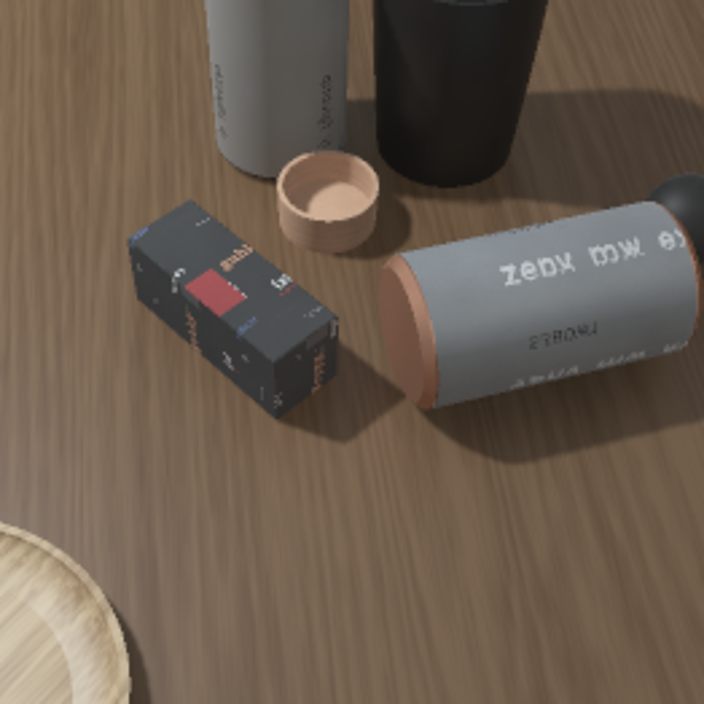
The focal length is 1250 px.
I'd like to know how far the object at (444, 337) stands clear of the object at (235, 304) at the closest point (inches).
1
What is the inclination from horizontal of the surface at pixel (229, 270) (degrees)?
0
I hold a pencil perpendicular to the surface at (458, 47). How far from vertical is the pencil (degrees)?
87
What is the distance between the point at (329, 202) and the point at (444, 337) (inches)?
6
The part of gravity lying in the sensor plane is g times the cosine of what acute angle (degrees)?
51
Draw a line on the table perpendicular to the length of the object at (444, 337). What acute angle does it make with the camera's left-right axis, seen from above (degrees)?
71
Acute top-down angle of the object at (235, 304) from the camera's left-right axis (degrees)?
46
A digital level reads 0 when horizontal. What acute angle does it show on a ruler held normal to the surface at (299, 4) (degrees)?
0
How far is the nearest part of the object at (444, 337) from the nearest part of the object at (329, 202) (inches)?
2
